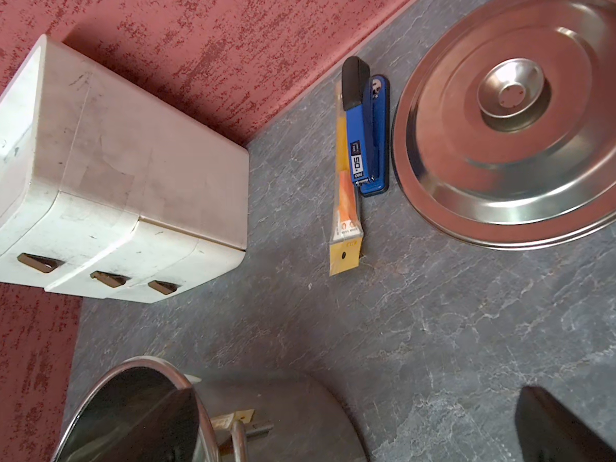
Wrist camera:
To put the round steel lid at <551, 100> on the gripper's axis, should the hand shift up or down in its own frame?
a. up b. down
a.
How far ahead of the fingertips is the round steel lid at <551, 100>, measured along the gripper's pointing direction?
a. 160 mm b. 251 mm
b.
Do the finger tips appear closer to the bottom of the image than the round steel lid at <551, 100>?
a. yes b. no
a.
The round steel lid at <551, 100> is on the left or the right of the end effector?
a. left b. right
b.
